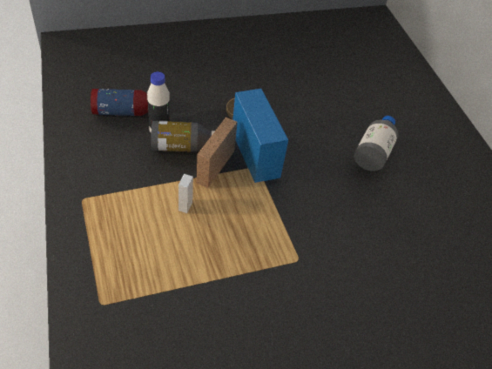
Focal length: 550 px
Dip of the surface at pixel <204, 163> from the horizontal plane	90°
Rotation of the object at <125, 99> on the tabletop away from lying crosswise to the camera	3°
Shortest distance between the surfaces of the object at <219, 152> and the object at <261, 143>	1.4 cm
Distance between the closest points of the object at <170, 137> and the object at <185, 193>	12.3 cm
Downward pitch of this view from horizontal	49°
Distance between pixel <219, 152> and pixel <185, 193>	12.5 cm
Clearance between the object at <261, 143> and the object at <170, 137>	4.6 cm
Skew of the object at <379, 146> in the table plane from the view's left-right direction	63°
